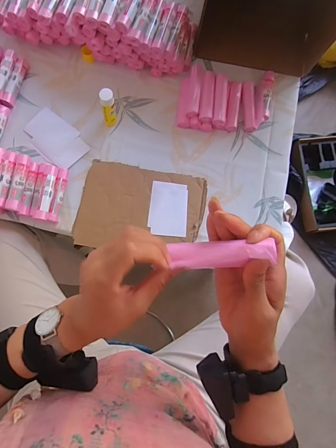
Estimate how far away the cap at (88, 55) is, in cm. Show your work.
Edges: (84, 45), (90, 63)
True size ≈ 4.5 cm
Size in pixels = sqrt((90 - 84)^2 + (63 - 45)^2) = 19 px
Focal length ≈ 290 px
Depth = focal length * true size / size in pixels = 290 * 4.5 / 19 = 68.7 cm
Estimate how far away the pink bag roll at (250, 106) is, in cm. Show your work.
Edges: (247, 81), (250, 132)
True size ≈ 12.5 cm
Size in pixels = sqrt((250 - 247)^2 + (132 - 81)^2) = 51 px
Depth = focal length * true size / size in pixels = 290 * 12.5 / 51 = 71.1 cm
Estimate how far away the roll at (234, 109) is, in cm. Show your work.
Edges: (236, 81), (230, 132)
True size ≈ 12.3 cm
Size in pixels = sqrt((236 - 230)^2 + (132 - 81)^2) = 51 px
Depth = focal length * true size / size in pixels = 290 * 12.3 / 51 = 69.9 cm
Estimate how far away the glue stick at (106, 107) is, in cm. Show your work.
Edges: (104, 87), (112, 126)
True size ≈ 8.8 cm
Size in pixels = sqrt((112 - 104)^2 + (126 - 87)^2) = 40 px
Depth = focal length * true size / size in pixels = 290 * 8.8 / 40 = 63.8 cm
